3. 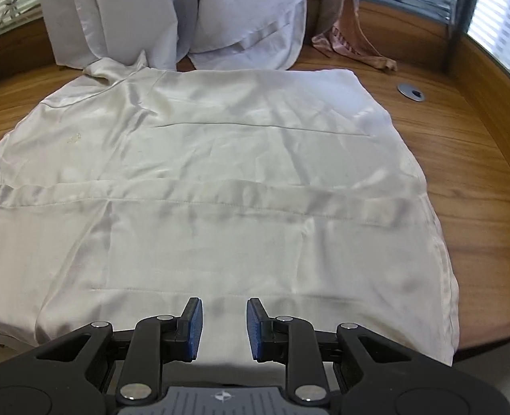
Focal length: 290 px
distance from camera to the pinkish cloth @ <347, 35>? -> 56.0cm.
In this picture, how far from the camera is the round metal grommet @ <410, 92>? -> 51.8cm.
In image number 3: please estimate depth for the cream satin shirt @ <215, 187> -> 33.7cm.
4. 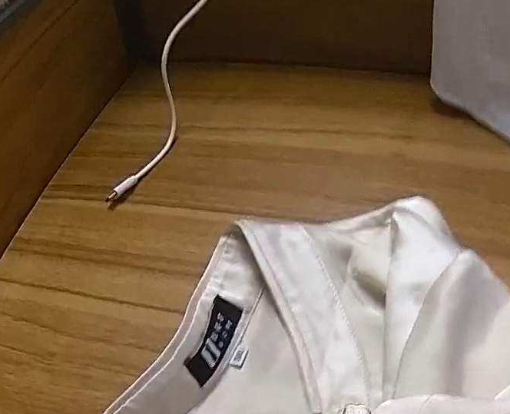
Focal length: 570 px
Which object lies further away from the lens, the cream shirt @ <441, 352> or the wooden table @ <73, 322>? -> The wooden table.
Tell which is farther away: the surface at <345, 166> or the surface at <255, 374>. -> The surface at <345, 166>.
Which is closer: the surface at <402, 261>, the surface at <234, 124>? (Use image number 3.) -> The surface at <402, 261>.
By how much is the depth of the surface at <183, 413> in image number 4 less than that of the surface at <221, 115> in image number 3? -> 14.6cm.
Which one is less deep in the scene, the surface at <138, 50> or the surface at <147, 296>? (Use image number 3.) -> The surface at <147, 296>.
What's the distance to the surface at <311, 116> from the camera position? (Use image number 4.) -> 44.9cm.
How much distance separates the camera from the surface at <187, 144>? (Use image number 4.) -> 44.7cm.
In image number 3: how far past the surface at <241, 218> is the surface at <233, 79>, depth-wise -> 15.8cm.
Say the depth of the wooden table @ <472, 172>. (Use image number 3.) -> 39.8cm.
